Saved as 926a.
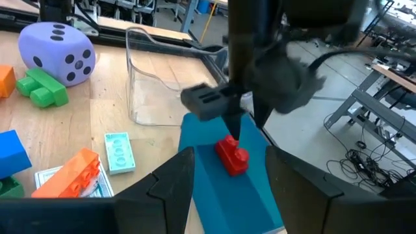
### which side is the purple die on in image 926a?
left

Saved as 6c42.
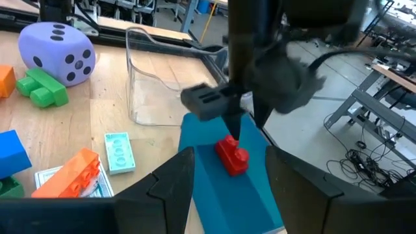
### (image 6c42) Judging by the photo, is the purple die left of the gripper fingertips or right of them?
left

